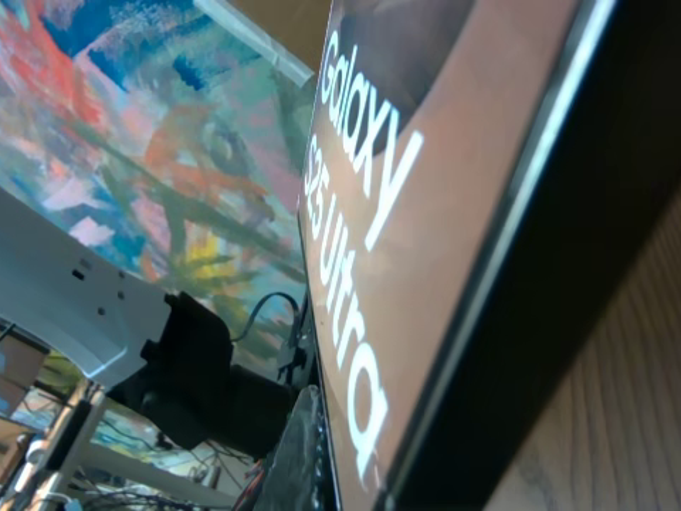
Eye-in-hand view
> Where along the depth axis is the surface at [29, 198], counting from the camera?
1195 mm
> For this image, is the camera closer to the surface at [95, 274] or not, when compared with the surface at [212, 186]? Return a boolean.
true
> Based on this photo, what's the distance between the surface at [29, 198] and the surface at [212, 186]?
564 mm
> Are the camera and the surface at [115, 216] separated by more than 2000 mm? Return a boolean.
false
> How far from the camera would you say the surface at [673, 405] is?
193 mm
